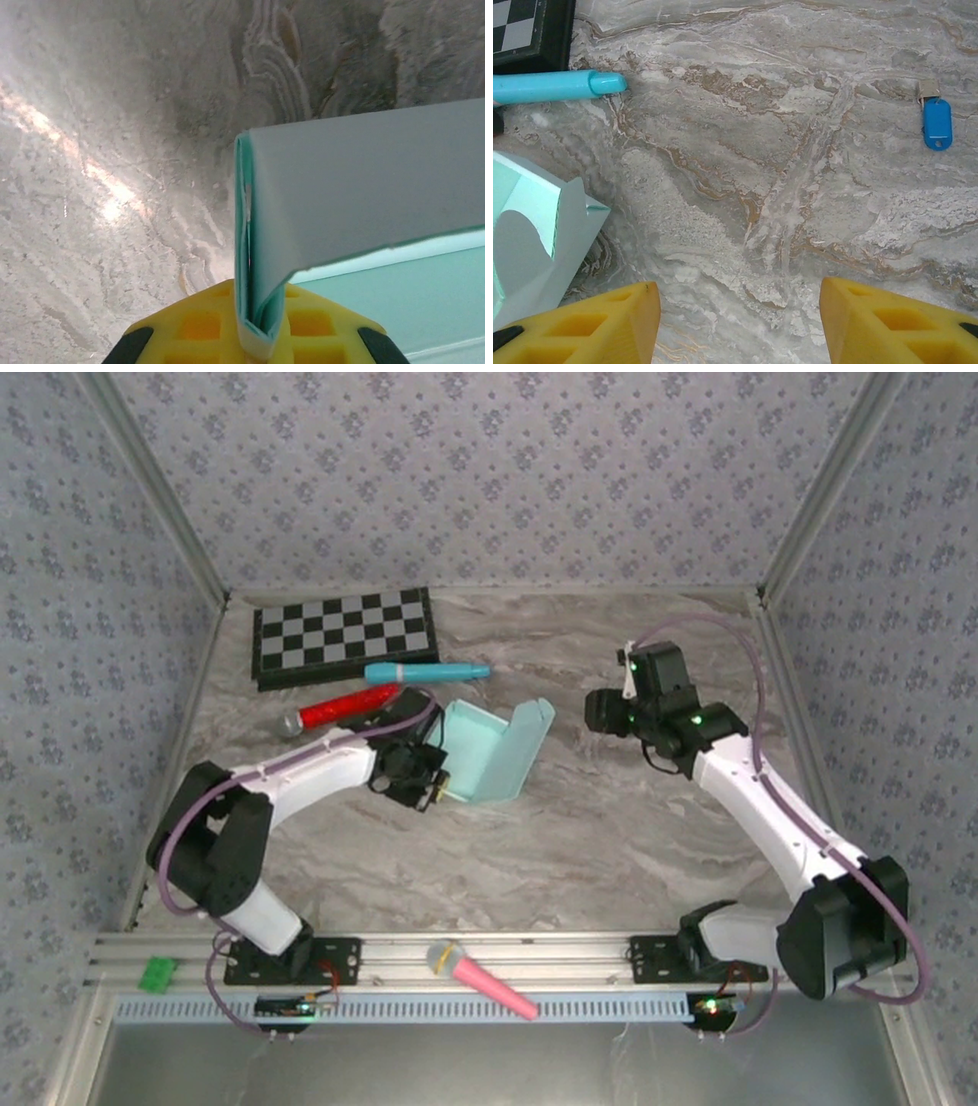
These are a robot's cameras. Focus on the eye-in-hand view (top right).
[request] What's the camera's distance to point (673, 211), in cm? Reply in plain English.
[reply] Along the camera's viewing axis, point (673, 211) is 30 cm out.
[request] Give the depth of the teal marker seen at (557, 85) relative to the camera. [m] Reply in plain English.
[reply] Relative to the camera, the teal marker seen at (557, 85) sits at a depth of 0.34 m.
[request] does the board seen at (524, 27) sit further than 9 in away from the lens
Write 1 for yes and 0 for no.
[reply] 1
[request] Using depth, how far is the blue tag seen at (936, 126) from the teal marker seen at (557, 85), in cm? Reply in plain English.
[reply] A string stretched from the blue tag seen at (936, 126) to the teal marker seen at (557, 85) would measure 40 cm.
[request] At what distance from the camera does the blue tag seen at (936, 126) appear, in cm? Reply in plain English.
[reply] Looking through the camera, the blue tag seen at (936, 126) is about 26 cm away.
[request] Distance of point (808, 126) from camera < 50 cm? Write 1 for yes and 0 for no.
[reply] 1
